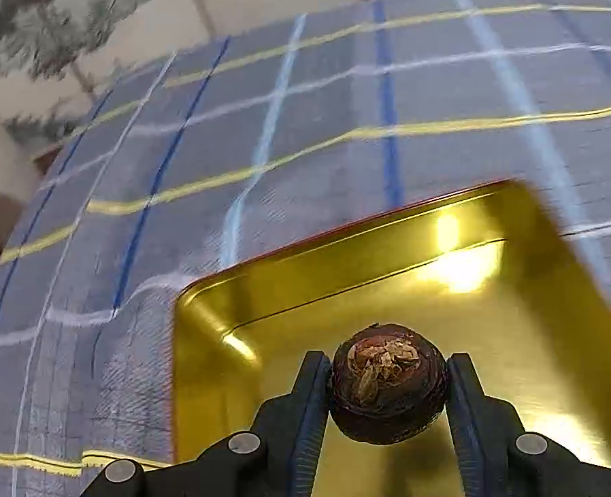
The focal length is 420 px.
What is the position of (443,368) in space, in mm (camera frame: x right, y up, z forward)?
(37, -33, 108)

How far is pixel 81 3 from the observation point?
0.958 metres

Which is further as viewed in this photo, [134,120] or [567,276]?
[134,120]

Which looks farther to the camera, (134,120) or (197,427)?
(134,120)

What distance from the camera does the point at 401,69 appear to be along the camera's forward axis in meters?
0.344

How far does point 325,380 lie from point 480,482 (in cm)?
5.3

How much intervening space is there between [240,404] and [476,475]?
0.152 metres

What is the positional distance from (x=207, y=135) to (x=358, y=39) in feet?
0.628

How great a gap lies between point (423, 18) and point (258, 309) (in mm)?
378

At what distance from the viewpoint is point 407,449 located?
0.163 metres

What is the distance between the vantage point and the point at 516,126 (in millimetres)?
259

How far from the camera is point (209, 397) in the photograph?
191 mm

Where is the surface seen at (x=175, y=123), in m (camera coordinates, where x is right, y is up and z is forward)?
(-0.140, 0.129, 0.414)

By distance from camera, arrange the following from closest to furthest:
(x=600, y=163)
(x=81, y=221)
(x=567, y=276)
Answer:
(x=567, y=276)
(x=600, y=163)
(x=81, y=221)

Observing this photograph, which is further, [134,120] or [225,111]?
[134,120]

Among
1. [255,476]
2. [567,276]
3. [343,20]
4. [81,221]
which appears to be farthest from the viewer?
[343,20]

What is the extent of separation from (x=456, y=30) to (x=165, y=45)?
0.983 m

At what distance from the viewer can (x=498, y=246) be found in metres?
0.201

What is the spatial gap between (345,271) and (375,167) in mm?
94

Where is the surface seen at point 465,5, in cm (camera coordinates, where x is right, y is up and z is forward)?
(17.5, 29.2, 40.8)

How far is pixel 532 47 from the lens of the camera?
1.034 feet

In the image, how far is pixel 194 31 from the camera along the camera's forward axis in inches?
40.98

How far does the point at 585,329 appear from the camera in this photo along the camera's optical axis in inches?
5.47
